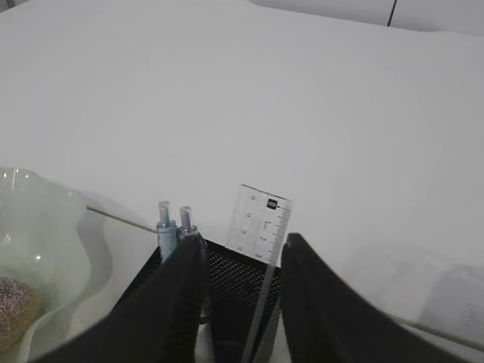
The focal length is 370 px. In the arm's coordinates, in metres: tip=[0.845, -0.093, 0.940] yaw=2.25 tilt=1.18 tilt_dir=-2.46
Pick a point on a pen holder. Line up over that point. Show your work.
Pen holder: at (228, 290)
Spot straight below the gripper: (236, 358)
Error right in the image ≈ -0.004 m
Error up in the image ≈ 0.028 m
Image right, in the arm's axes = (cos(yaw), sin(yaw)) = (cos(2.25), sin(2.25)) = (-0.628, 0.778)
Image up, in the arm's axes = (-sin(yaw), cos(yaw)) = (-0.778, -0.628)
Move = error right × image right + error up × image up = -0.004 × (-0.628, 0.778) + 0.028 × (-0.778, -0.628) = (-0.019, -0.021) m
Goal = tip + move = (0.845, -0.093) + (-0.019, -0.021) = (0.826, -0.114) m
Distance to move = √((-0.019)² + (-0.021)²) = 0.028 m
Lined up before moving (within 0.02 m)? 0.028 ≥ 0.02, so no
